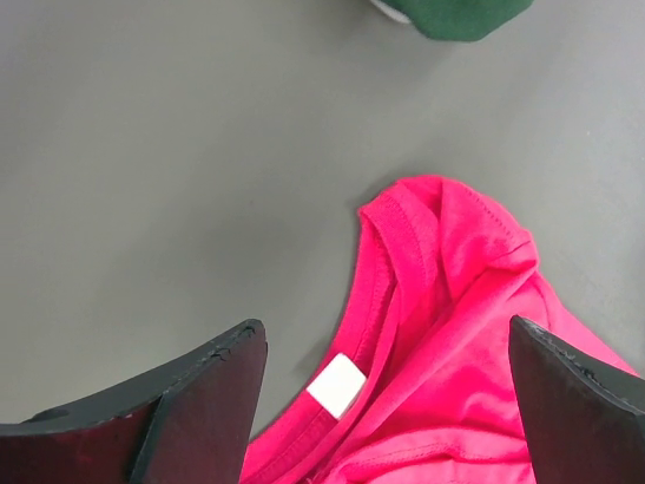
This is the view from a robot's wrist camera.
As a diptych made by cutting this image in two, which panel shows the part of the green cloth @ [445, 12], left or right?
right

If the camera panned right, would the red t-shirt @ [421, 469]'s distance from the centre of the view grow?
no

